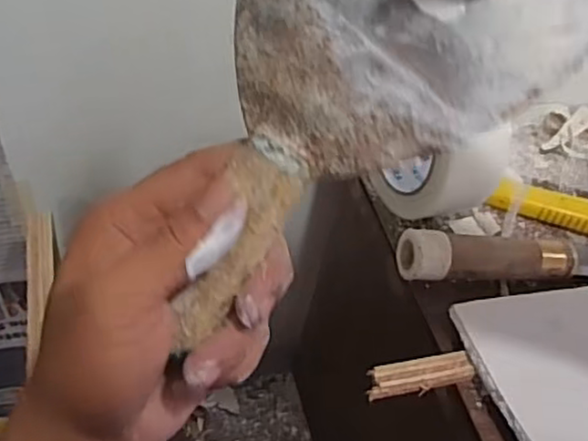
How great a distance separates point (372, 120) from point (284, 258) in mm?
62

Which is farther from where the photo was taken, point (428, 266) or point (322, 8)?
point (428, 266)

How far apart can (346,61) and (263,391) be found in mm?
633

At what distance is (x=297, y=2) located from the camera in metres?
0.257

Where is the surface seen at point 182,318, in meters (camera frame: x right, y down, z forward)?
(-0.044, 0.039, 0.252)

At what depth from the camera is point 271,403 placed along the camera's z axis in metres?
0.801

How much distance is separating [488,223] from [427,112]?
32.6 cm

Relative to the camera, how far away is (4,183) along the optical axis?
0.568 meters

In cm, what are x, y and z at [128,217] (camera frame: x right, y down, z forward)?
(-6.4, -0.1, 25.3)

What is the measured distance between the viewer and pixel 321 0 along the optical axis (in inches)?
9.95

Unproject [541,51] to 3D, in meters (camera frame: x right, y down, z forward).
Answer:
(0.077, -0.052, 0.218)

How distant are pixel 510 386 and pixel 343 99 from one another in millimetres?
242

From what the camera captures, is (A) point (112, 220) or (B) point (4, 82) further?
(B) point (4, 82)

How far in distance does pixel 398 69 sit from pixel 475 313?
24.2 centimetres

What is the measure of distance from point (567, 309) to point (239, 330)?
11.38 inches

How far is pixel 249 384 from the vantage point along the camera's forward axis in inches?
31.94

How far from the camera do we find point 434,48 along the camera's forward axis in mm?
232

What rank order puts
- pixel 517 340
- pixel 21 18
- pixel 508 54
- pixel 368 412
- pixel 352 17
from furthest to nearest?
pixel 368 412
pixel 21 18
pixel 517 340
pixel 352 17
pixel 508 54

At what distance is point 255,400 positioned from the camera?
31.44 inches

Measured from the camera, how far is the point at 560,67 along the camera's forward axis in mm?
215

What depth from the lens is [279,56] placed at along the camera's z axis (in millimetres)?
256

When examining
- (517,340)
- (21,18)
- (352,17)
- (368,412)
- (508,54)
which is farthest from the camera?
(368,412)

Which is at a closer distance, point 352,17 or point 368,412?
point 352,17
